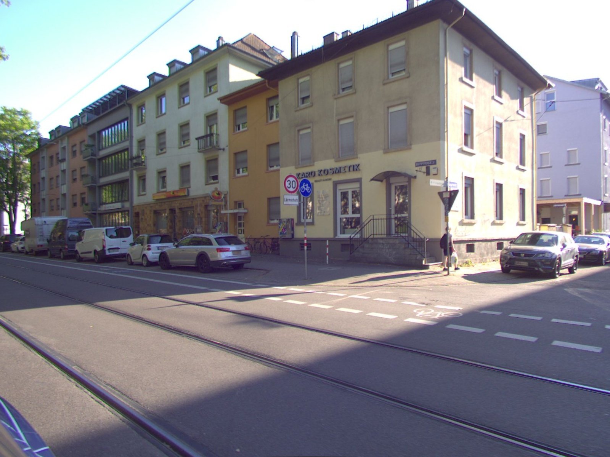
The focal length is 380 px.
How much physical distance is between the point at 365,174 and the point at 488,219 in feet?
20.4

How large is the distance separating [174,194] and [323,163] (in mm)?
15528

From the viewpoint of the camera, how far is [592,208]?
32410mm

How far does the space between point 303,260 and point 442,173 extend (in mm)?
7011

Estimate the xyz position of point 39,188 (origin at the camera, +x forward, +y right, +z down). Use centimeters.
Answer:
(5416, -3730, -549)

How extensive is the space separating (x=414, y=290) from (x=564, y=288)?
3.93 meters

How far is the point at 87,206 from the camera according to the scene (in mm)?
40778

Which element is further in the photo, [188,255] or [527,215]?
[527,215]

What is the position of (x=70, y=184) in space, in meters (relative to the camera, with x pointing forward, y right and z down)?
(46.27, -28.20, -5.15)

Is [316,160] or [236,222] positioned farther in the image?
[236,222]

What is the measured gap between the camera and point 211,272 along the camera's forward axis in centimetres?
1486

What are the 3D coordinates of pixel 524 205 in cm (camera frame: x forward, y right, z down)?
(2122, 1238, -124)

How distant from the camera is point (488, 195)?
58.2 ft

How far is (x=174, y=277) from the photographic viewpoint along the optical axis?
13.7m

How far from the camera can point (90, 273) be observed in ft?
50.0

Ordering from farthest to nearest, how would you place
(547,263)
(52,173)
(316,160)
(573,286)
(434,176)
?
(52,173) → (316,160) → (434,176) → (547,263) → (573,286)

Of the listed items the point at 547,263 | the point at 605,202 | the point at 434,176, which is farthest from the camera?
the point at 605,202

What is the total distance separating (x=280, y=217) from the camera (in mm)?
22226

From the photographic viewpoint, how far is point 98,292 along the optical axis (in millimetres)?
9822

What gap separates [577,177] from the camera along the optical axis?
36250mm

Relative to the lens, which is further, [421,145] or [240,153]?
[240,153]

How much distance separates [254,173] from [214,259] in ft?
33.4

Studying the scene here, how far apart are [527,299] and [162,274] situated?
12049 millimetres
